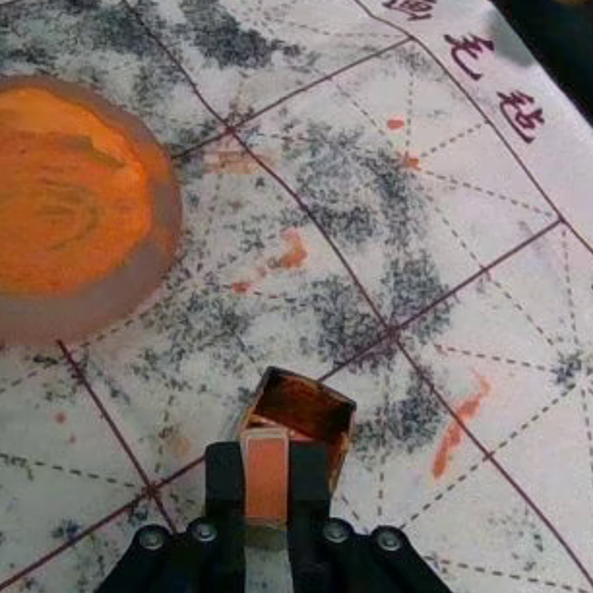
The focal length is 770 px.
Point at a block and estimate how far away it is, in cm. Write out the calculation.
Location: (266, 485)
Endpoints: (266, 425), (266, 526)
Span in the image = 526 - 425 = 101 px
Real span ~ 1.9 cm
Distance from the camera = focal length * real span / span in the image = 770 * 1.9 / 101 = 14.5 cm
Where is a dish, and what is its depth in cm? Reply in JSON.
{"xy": [10, 316], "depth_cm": 23.1}
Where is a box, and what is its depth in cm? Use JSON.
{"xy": [318, 404], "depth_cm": 21.1}
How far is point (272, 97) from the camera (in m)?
0.309
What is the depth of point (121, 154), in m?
0.267
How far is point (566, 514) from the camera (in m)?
0.241
